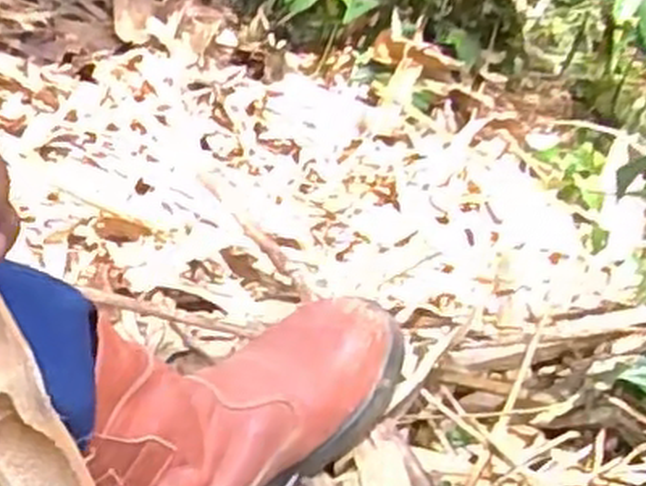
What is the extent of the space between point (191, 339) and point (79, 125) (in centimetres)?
55.9

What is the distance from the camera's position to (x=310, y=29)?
92.70 inches

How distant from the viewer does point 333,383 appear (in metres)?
0.660

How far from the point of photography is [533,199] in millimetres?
1820

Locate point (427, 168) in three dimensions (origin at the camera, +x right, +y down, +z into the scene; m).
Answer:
(0.191, -0.140, 1.848)

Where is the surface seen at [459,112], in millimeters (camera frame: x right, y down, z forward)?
(263, -259, 1952)

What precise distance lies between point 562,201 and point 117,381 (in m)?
1.413

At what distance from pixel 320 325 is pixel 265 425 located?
92 mm

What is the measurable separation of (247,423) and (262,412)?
1.3 centimetres

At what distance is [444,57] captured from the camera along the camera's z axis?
1929 mm

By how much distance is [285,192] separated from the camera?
4.586 feet

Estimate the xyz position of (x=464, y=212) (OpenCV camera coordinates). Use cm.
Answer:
(25.2, -5.3, 177.7)

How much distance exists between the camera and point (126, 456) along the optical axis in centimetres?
54.3

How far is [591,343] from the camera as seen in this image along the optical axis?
2.939 feet

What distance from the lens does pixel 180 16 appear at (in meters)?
1.560

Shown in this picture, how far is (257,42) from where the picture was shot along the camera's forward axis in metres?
2.139

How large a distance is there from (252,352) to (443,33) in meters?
1.512
